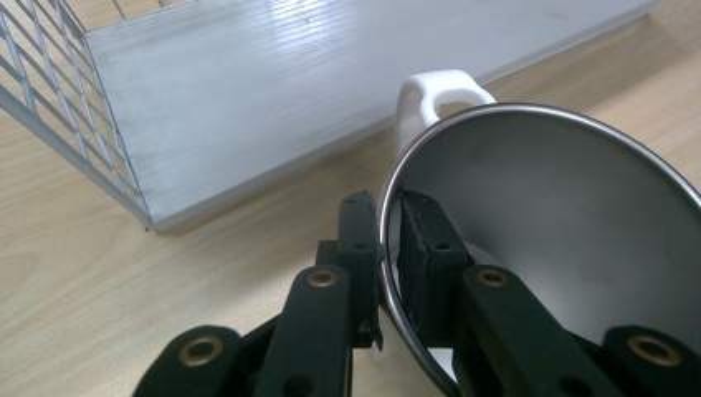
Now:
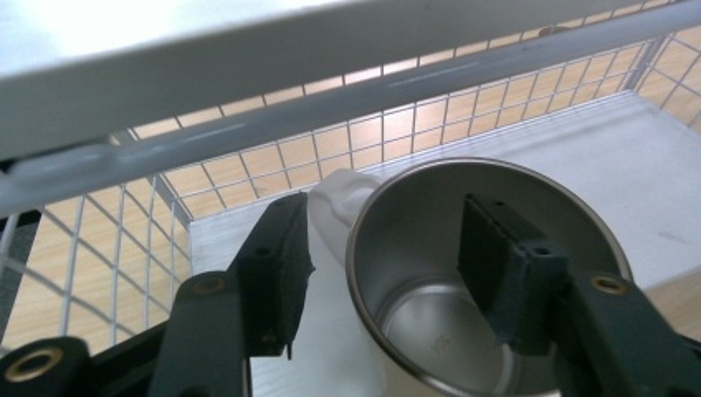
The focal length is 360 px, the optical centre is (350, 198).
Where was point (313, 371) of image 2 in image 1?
[250, 141]
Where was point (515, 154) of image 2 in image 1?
out of view
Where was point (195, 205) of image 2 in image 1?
[87, 24]
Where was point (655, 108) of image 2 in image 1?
out of view
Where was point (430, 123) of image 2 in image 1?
out of view
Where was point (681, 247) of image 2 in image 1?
[563, 23]
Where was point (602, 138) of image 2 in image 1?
out of view
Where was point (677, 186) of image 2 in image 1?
out of view
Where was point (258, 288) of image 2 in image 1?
on the gripper
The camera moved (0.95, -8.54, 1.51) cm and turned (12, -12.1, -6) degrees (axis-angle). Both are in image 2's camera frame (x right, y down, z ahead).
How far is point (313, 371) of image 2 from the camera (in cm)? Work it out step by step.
Same point in image 1: (250, 141)
Lens distortion: small
Corrected for the turn = (250, 141) rotated by (-12, 12.1, 6) degrees = (332, 212)
Shift in y = 212 - 371 = -159 px
Pixels from centre = 212 - 198 = 14 px
Depth = (focal length * move down - pixels from centre * move ahead) / shift = (360 * (-8.54) - 14 * 1.51) / (-159) = (-3074.4 - 21.14) / (-159) = -3095.54 / (-159) = 19.5 cm
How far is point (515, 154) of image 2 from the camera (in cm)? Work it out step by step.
Same point in image 1: out of view, so can't triangulate
Depth ≈ 28.4 cm
